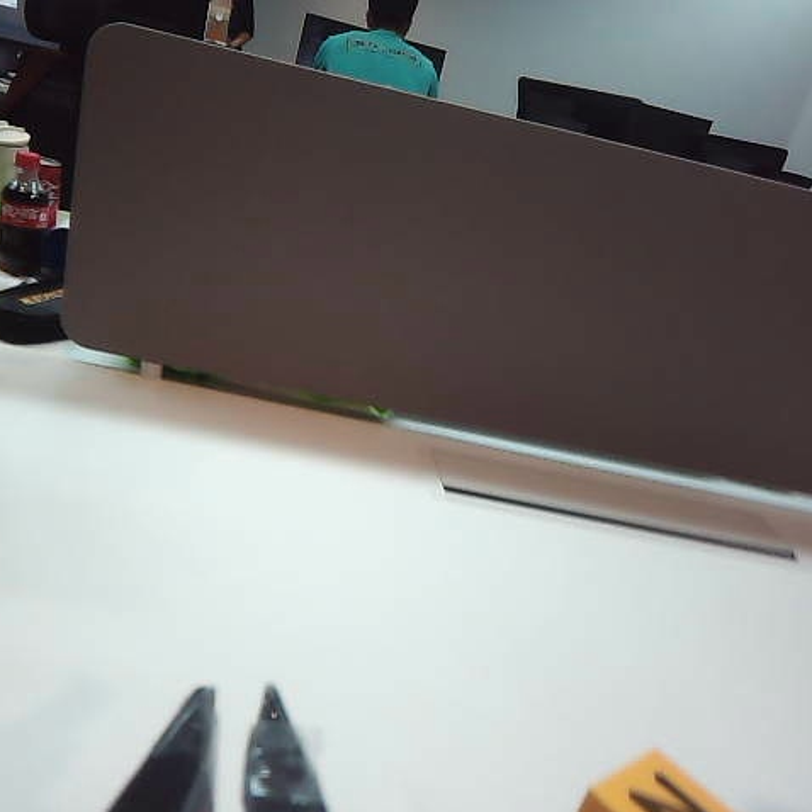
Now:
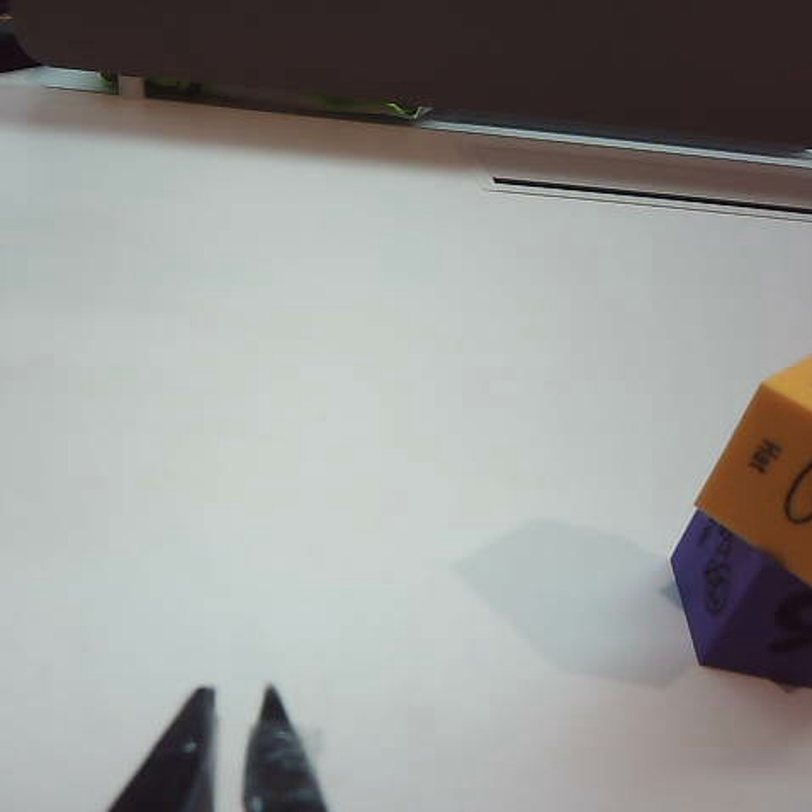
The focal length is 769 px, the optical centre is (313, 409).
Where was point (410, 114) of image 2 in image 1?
[381, 414]
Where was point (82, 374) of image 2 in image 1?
[77, 674]
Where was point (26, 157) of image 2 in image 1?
[54, 437]
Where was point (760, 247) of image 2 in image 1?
[662, 578]
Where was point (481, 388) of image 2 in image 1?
[407, 713]
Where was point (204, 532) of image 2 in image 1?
out of view
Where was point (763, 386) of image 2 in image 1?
[590, 794]
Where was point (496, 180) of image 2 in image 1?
[446, 488]
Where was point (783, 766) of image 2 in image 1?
out of view
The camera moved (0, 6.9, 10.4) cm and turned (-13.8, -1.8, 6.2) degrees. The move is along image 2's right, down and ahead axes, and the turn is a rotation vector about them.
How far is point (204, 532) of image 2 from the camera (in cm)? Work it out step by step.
Match in image 1: out of view, so can't triangulate
Estimated depth ≈ 28.9 cm
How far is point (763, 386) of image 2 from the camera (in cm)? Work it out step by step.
Match in image 1: (590, 794)
Lens distortion: small
Without the rotation = (590, 794) rotated by (13.8, 1.8, -6.2) degrees = (622, 557)
Parallax in y = 557 − 386 = 171 px
Pixels from centre = 557 − 409 = 148 px
Depth = (focal length × move down − pixels from centre × move ahead) ÷ parallax = (769 × 6.9 − 148 × 10.4) ÷ 171 = (5306.1 − 1539.2) ÷ 171 = 3766.9 ÷ 171 = 22.0 cm
